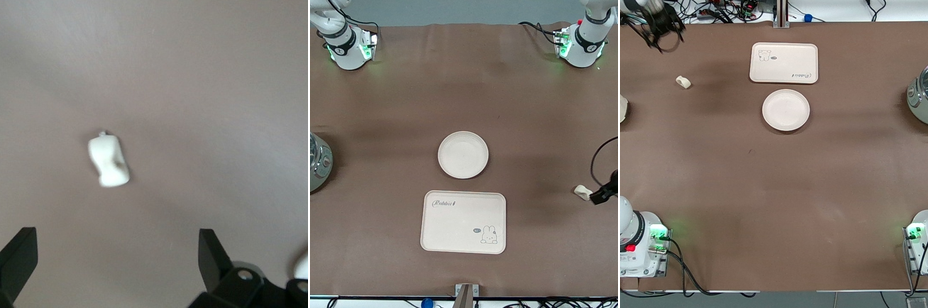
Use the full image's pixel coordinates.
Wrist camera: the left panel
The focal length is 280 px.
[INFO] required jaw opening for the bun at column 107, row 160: 3.9 cm
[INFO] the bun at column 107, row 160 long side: 7.0 cm
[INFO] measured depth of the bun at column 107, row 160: 33.6 cm
